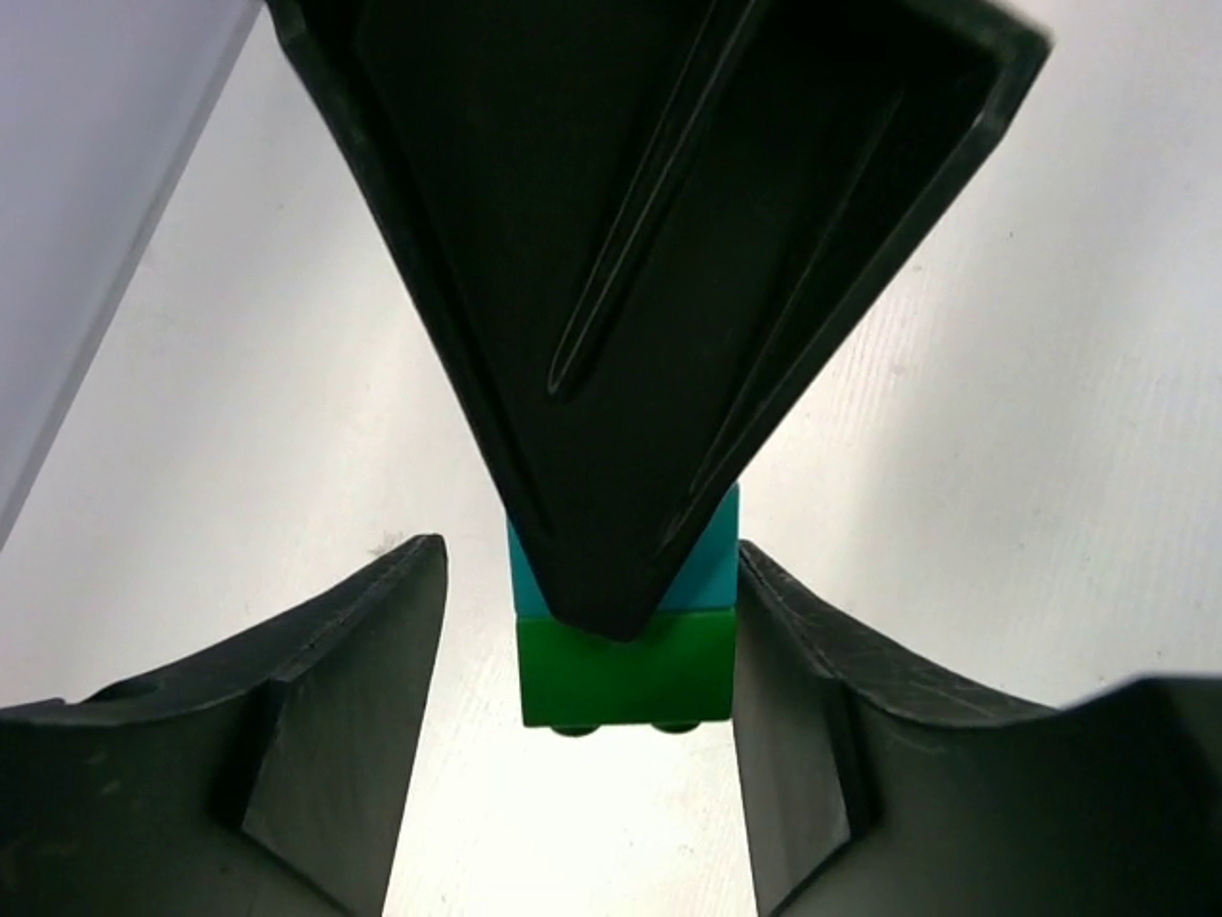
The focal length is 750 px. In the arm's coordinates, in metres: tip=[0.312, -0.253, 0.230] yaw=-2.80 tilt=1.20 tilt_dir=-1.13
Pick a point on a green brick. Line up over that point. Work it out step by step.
Green brick: pixel (627, 665)
Spot straight below the gripper: (705, 639)
Offset right in the picture: about 0.016 m (measured parallel to the ground, though from here the point appears left of the landing spot)
Offset up in the picture: about -0.023 m
Picture right, in the arm's axes = (cos(yaw), sin(yaw)) = (cos(-2.80), sin(-2.80)) = (-0.942, -0.335)
Picture up, in the arm's axes = (-sin(yaw), cos(yaw)) = (0.335, -0.942)
Move = offset right * picture right + offset up * picture up = 0.016 * (-0.942, -0.335) + (-0.023) * (0.335, -0.942) = (-0.023, 0.016) m
Goal = tip + move = (0.312, -0.253) + (-0.023, 0.016) = (0.289, -0.237) m
Distance to move = sqrt((-0.023)^2 + 0.016^2) = 0.028 m
Lined up before moving (within 0.02 m)? 0.028 >= 0.02, so no
